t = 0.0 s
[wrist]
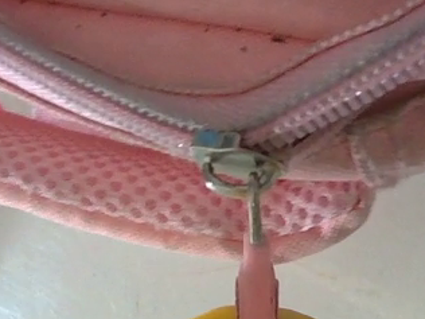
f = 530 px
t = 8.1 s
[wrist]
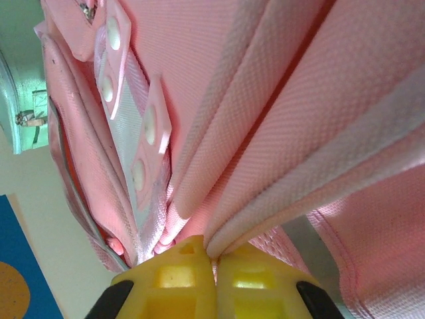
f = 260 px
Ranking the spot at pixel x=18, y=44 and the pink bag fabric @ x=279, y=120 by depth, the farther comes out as the spot at pixel x=18, y=44.
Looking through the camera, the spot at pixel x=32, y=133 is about 16.4in away.
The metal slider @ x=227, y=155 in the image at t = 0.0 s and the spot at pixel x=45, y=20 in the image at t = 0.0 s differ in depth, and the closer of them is the metal slider @ x=227, y=155 in the image at t = 0.0 s.
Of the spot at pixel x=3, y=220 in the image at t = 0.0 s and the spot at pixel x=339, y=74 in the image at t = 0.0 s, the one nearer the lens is the spot at pixel x=339, y=74 in the image at t = 0.0 s.
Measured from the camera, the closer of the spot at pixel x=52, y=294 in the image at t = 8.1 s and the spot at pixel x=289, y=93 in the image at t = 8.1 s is the spot at pixel x=289, y=93 in the image at t = 8.1 s.
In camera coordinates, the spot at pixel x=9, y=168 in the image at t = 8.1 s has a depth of 23.3in.
